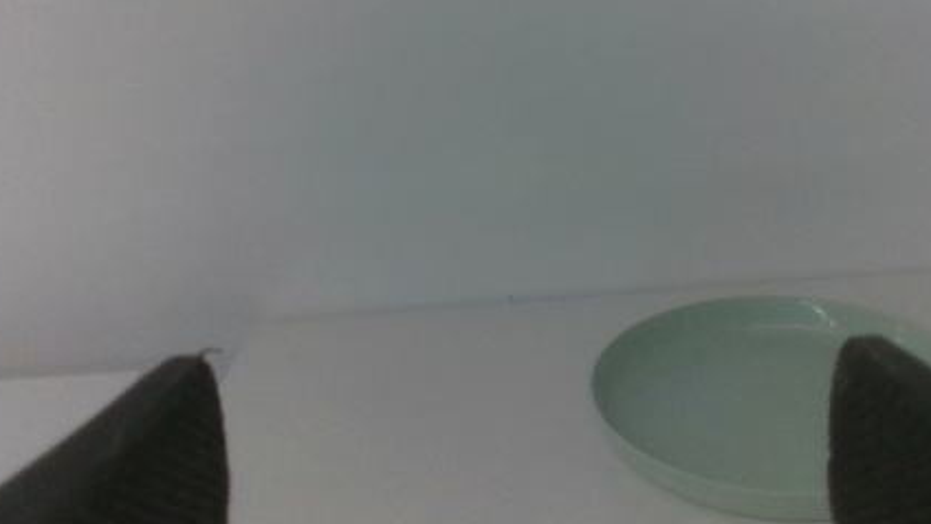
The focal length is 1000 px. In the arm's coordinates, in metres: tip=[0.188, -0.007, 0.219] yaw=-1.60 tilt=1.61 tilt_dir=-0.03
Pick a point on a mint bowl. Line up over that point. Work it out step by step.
Mint bowl: at (758, 406)
Where the gripper would land: below the image
Error right in the image ≈ 0.114 m
Error up in the image ≈ 0.336 m
Image right, in the arm's axes = (cos(yaw), sin(yaw)) = (cos(-1.60), sin(-1.60)) = (-0.029, -1.000)
Image up, in the arm's axes = (-sin(yaw), cos(yaw)) = (1.000, -0.029)
Move = error right × image right + error up × image up = 0.114 × (-0.029, -1.000) + 0.336 × (1.000, -0.029) = (0.333, -0.124) m
Goal = tip + move = (0.188, -0.007) + (0.333, -0.124) = (0.521, -0.131) m
Distance to move = √(0.333² + (-0.124)²) = 0.355 m
Already lined up (within 0.02 m)? 0.355 ≥ 0.02, so no
